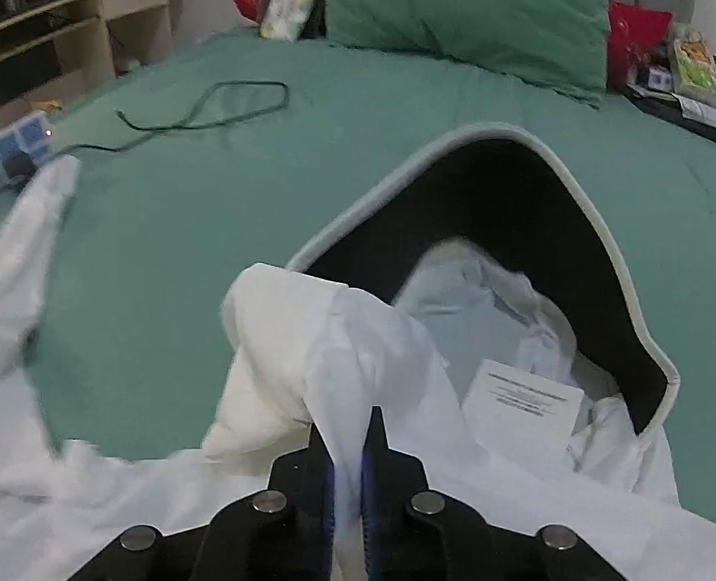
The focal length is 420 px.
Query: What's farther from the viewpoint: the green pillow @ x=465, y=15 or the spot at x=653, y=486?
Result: the green pillow @ x=465, y=15
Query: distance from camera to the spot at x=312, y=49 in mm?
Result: around 881 millimeters
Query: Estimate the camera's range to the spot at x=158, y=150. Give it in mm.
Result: around 493 millimeters
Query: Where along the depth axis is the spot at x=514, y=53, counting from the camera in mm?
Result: around 725 millimeters
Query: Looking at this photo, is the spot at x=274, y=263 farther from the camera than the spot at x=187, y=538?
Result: yes
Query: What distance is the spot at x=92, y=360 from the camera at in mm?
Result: around 259 millimeters
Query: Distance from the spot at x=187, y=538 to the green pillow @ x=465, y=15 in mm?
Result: around 927 millimeters
